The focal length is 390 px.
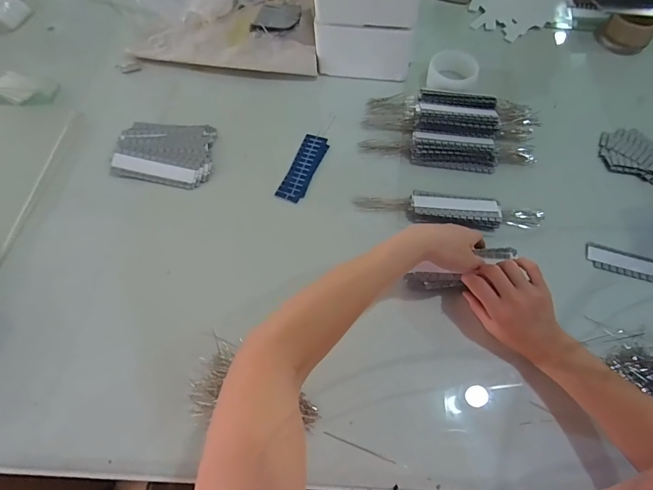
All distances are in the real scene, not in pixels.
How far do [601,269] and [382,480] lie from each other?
1.384ft

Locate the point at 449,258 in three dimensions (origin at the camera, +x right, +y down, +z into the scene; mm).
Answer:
(141, 15, 429)

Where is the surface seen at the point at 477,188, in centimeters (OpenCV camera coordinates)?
(25.8, -9.6, 63.3)

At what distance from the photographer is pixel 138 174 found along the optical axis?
634mm

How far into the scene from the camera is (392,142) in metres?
0.648

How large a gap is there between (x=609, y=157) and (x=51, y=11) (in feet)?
3.632

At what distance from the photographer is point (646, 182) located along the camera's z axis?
23.41 inches

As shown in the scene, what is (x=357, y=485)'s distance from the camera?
0.425m

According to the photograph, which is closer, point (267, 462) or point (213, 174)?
point (267, 462)

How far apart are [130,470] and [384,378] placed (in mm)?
295

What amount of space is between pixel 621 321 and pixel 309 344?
45.2 cm

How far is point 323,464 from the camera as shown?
1.419 ft

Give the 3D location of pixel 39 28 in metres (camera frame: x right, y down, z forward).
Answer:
(-0.560, -0.428, 0.832)

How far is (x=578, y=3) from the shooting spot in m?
0.786

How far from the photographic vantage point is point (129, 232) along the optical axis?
61.3 cm

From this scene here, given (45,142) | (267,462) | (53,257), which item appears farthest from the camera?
(45,142)

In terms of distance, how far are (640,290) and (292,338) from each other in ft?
1.655

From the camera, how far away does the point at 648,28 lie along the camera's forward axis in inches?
25.67

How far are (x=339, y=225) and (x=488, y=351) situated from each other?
10.92 inches

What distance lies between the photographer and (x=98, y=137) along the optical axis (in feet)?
2.253

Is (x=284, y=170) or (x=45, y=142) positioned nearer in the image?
(x=284, y=170)

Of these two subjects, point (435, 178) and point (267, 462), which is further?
point (435, 178)

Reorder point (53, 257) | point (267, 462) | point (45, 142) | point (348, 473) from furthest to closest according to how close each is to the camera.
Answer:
point (45, 142) → point (53, 257) → point (348, 473) → point (267, 462)
